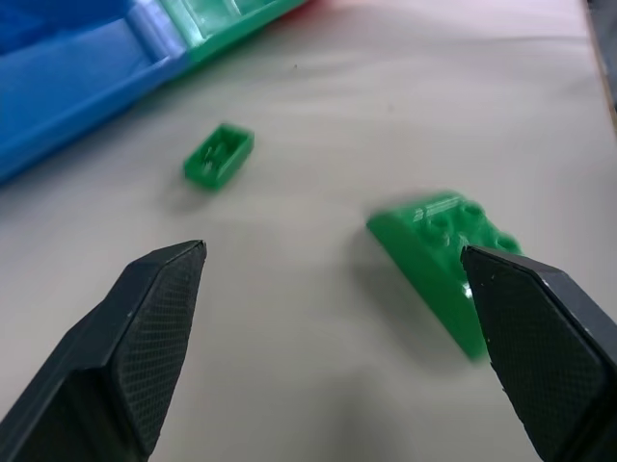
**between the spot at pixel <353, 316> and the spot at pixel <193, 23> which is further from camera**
the spot at pixel <193, 23>

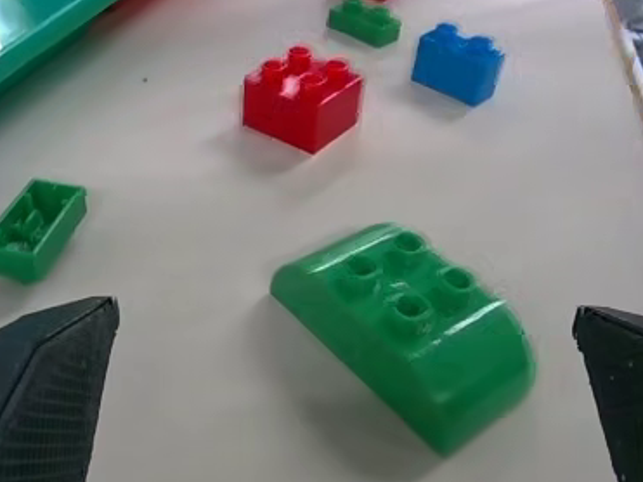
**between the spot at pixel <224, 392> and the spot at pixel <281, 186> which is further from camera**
the spot at pixel <281, 186>

